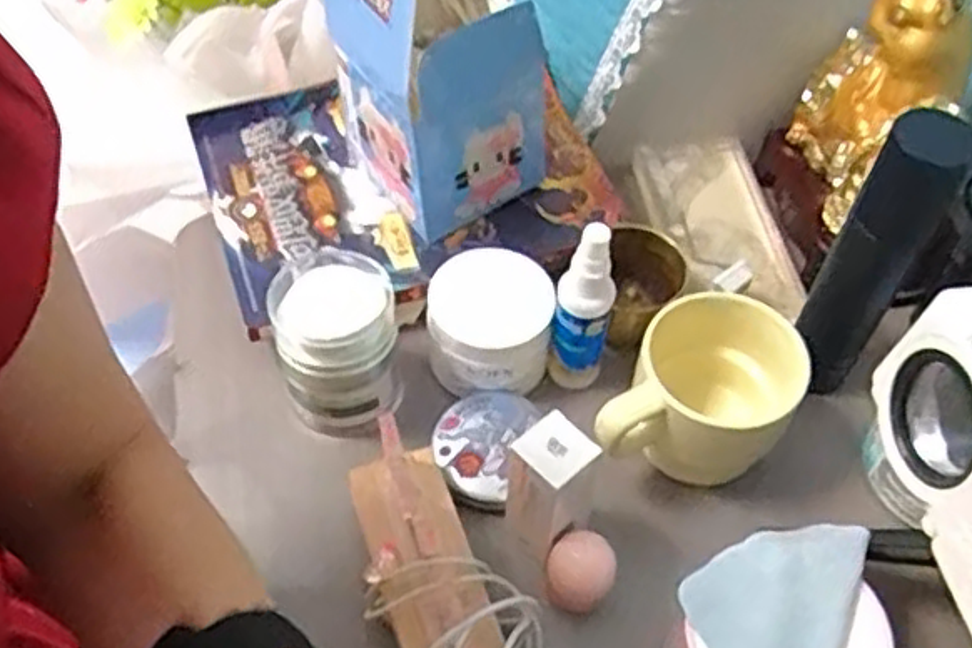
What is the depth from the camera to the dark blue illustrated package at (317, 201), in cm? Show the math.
Edges: (330, 81), (402, 325)
Physical size across the view ~ 15.4 cm
Apparent size = sqrt((402 - 330)**2 + (325 - 81)**2) = 254 px
Focal length ~ 940 px
Depth = focal length * physical size / apparent size = 940 * 15.4 / 254 = 57.0 cm
